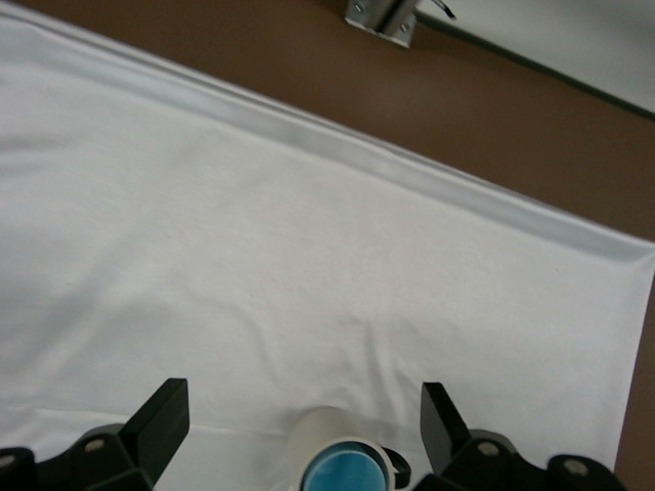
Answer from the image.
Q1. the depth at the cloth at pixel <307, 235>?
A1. The depth is 17.3 in.

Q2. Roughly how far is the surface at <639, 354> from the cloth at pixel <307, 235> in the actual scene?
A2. It comes to 19.4 in.

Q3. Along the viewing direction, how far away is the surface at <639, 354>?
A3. The camera is 21.5 in from the surface at <639, 354>.

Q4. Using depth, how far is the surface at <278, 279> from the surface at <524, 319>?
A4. The distance is about 12.5 in.

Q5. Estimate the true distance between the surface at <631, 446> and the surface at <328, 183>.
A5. ~21.6 in

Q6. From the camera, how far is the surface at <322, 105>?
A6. The camera is 17.5 in from the surface at <322, 105>.

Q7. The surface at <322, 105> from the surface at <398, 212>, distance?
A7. 5.8 in or so.

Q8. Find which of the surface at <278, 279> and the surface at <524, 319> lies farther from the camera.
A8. Probably the surface at <524, 319>.

